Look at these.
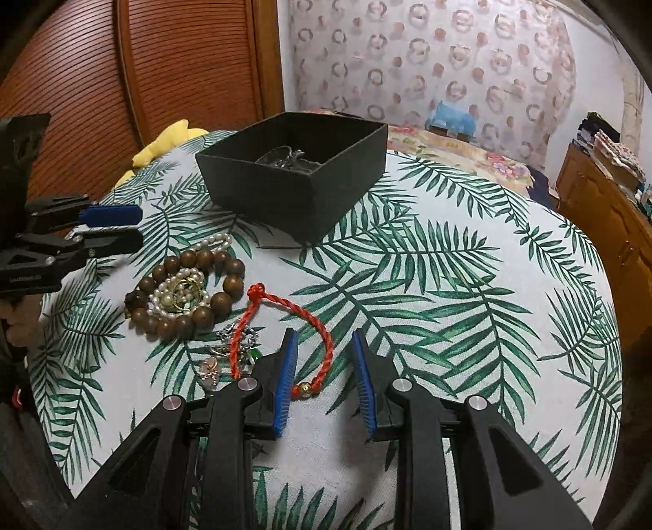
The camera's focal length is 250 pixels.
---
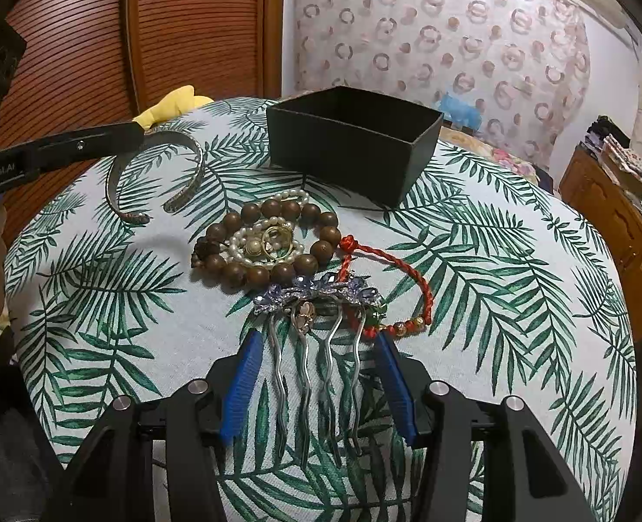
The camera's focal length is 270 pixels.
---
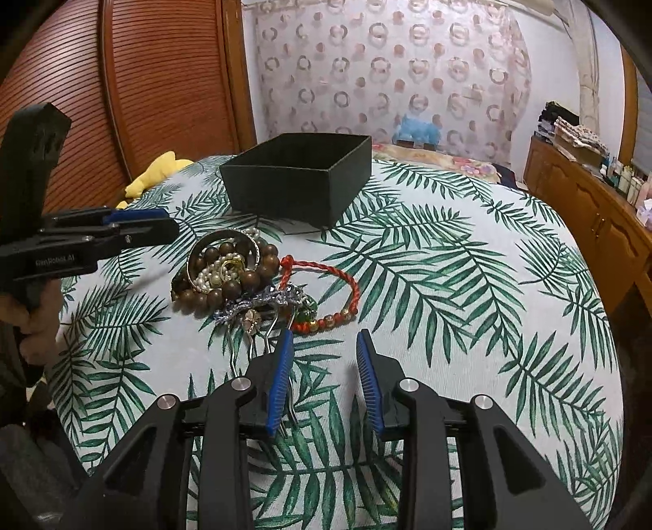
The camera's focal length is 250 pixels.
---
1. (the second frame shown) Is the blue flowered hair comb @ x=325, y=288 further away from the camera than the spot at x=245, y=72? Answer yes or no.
no
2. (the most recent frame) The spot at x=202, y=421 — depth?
6.2 cm
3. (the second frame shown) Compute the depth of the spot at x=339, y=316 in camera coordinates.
13.1 cm
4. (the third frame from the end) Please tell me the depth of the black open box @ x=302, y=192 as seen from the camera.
14.6 cm
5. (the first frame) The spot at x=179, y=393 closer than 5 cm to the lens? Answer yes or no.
no
